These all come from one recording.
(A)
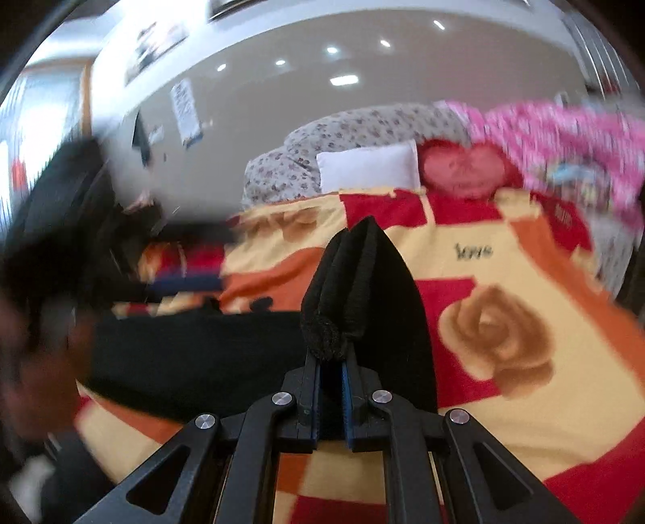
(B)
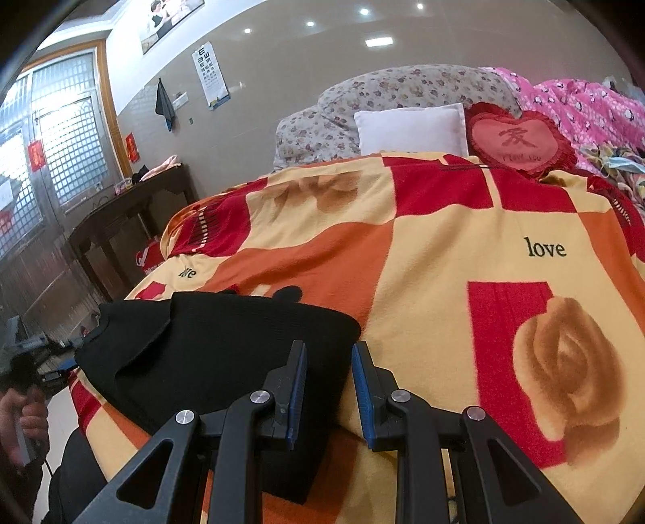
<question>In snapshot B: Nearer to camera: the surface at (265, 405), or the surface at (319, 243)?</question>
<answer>Between the surface at (319, 243) and the surface at (265, 405), the nearer to the camera turns out to be the surface at (265, 405).</answer>
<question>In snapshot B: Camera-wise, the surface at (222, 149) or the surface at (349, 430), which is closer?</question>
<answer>In the comparison between the surface at (222, 149) and the surface at (349, 430), the closer to the camera is the surface at (349, 430).</answer>
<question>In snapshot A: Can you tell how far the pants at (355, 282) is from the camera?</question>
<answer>Relative to the camera, the pants at (355, 282) sit at a depth of 13.8 cm.</answer>
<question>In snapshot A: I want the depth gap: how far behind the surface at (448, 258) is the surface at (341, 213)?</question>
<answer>The offset in depth of the surface at (341, 213) relative to the surface at (448, 258) is 11.1 cm.</answer>
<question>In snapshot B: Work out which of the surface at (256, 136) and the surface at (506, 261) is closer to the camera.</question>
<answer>Of the surface at (256, 136) and the surface at (506, 261), the camera is closer to the surface at (506, 261).</answer>
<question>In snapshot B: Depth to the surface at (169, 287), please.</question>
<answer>Looking through the camera, the surface at (169, 287) is about 32.9 cm away.</answer>
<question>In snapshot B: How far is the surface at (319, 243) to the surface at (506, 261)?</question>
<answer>The segment joining the surface at (319, 243) and the surface at (506, 261) has a length of 20.2 cm.</answer>
